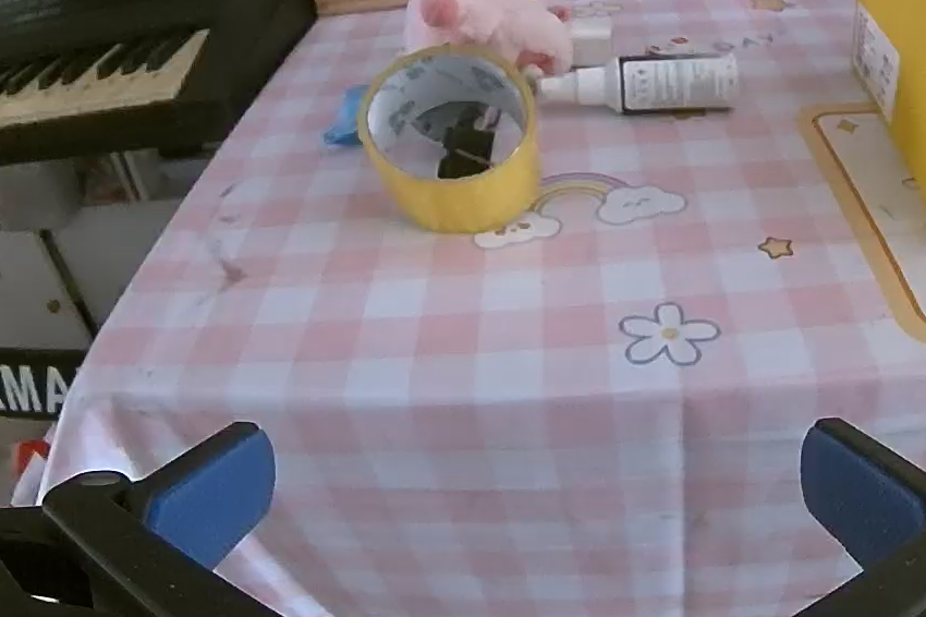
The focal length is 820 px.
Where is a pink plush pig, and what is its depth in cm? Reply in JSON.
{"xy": [488, 17], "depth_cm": 47.8}
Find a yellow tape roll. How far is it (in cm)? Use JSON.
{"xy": [451, 143], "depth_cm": 39.0}
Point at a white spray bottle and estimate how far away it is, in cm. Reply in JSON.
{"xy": [647, 82], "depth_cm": 45.8}
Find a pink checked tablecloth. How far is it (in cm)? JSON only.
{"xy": [537, 351], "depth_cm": 32.3}
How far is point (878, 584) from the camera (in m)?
0.070
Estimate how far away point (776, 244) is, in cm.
36.5
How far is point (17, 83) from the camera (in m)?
0.614
